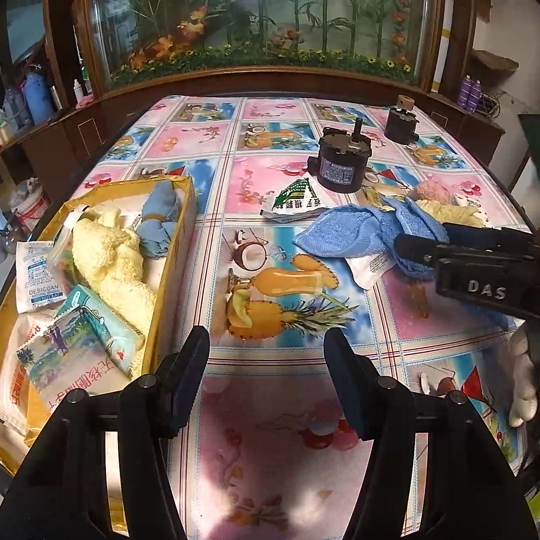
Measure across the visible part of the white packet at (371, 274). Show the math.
Physical size ≈ 2.6 cm
Edges: (369, 255), (373, 285)
Apparent size = sqrt((373 - 369)^2 + (285 - 255)^2) = 30 px
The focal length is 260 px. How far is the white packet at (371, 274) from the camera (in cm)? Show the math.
Depth = focal length * physical size / apparent size = 260 * 2.6 / 30 = 22.5 cm
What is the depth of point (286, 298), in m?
0.205
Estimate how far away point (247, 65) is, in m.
0.965
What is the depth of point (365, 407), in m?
0.068
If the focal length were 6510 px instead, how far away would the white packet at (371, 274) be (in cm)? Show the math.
Depth = focal length * physical size / apparent size = 6510 * 2.6 / 30 = 564.2 cm
